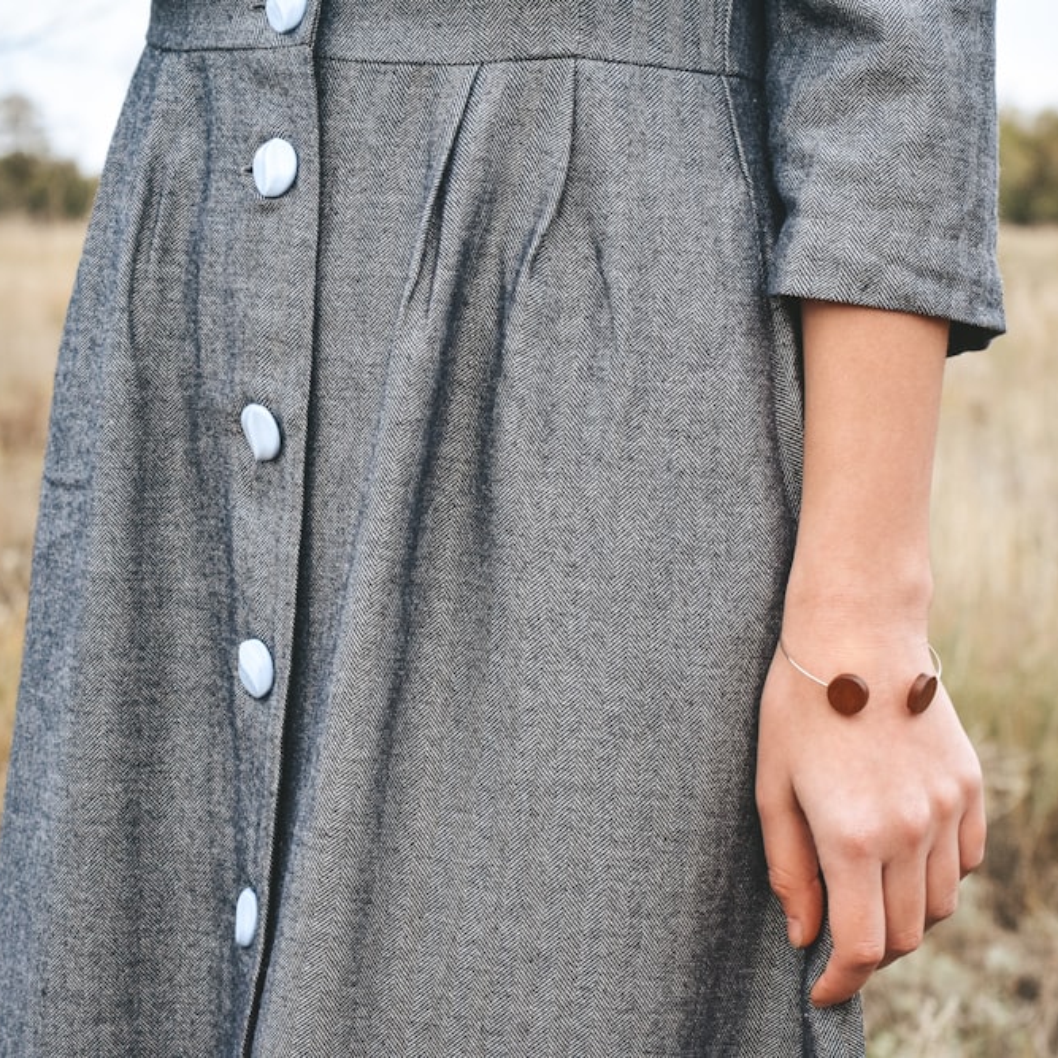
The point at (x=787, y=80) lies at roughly 77.5 cm from the camera.
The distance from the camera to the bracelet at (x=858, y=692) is 72.8 cm.
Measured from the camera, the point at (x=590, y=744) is 76.5 cm away.
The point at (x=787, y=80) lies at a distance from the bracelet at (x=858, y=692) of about 27.0 cm.
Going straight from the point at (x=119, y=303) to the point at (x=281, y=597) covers 16.5 cm.
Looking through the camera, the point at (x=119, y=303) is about 83.3 cm away.
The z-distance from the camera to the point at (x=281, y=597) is 79.4 cm.
